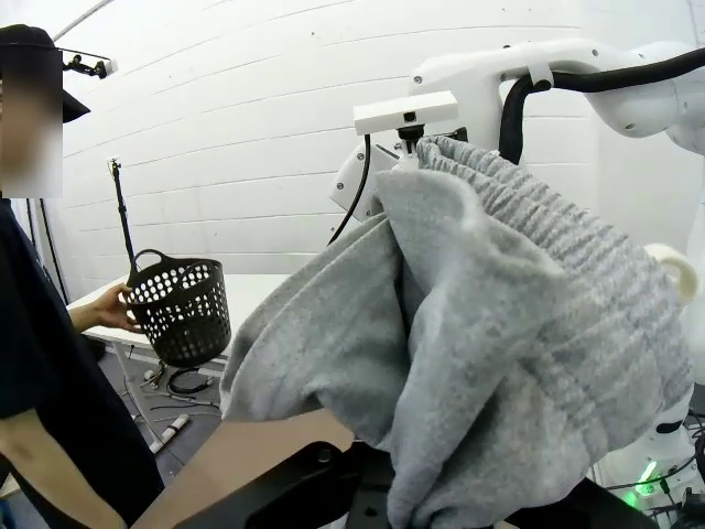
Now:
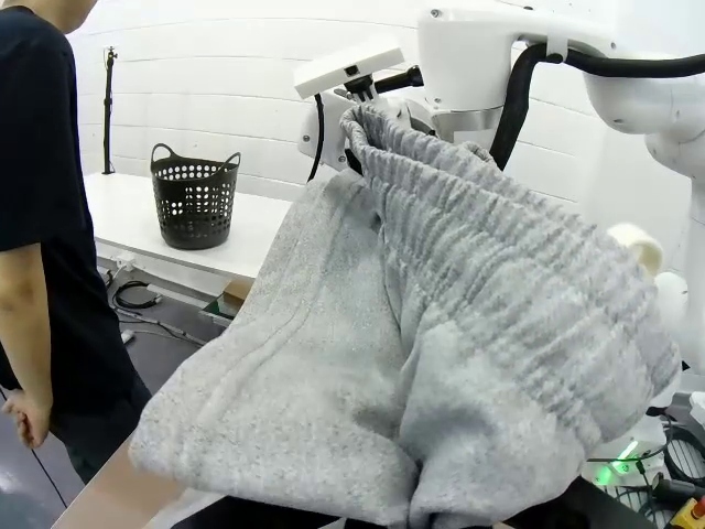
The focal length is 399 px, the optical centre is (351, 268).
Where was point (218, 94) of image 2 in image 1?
[225, 182]
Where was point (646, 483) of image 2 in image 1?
[671, 502]
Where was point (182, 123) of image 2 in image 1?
[198, 215]
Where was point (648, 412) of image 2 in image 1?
[659, 429]
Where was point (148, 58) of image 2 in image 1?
[154, 160]
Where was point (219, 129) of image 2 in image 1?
[233, 215]
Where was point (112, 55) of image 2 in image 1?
[116, 166]
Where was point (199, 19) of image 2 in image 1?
[192, 114]
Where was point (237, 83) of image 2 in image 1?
[239, 169]
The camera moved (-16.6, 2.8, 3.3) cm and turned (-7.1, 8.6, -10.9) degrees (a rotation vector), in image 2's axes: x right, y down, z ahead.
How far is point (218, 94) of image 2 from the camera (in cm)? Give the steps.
Match in image 1: (225, 182)
Lens distortion: too large to triangulate
Depth ~ 171.3 cm
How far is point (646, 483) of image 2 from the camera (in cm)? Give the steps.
Match in image 1: (671, 502)
Lens distortion: too large to triangulate
Depth ~ 56.9 cm
